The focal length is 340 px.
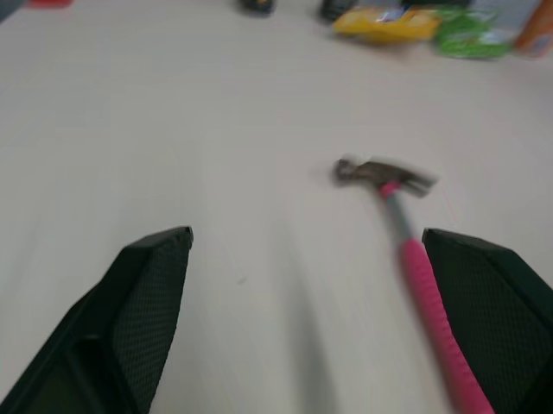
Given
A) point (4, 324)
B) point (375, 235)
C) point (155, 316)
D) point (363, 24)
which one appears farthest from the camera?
point (363, 24)

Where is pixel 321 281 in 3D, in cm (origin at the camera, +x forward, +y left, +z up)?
(17.0, -2.1, -3.8)

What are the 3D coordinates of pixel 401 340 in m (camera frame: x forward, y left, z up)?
(0.155, -0.056, -0.061)

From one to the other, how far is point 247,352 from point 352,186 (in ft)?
0.42

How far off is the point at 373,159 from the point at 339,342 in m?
0.14

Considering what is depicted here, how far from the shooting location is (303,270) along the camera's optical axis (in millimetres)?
173

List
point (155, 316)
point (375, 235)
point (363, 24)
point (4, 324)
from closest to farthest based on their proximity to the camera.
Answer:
point (155, 316), point (4, 324), point (375, 235), point (363, 24)

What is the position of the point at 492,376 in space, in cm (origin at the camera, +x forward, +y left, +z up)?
(7.0, -4.4, -3.5)

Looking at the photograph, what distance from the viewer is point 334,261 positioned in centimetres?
17.9

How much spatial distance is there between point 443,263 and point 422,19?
0.46m

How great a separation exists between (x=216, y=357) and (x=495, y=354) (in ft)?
0.33

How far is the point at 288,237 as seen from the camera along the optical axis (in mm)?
185

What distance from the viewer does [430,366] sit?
0.487 ft

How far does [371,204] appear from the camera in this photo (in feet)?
0.70

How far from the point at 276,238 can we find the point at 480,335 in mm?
120

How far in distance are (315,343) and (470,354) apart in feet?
0.26

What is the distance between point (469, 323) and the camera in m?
0.08

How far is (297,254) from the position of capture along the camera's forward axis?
0.587ft

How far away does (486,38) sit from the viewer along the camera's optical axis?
50.7 centimetres

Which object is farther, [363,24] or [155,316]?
[363,24]

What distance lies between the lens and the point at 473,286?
0.255 ft

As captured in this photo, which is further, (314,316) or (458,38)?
(458,38)

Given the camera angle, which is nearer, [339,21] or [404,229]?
[404,229]
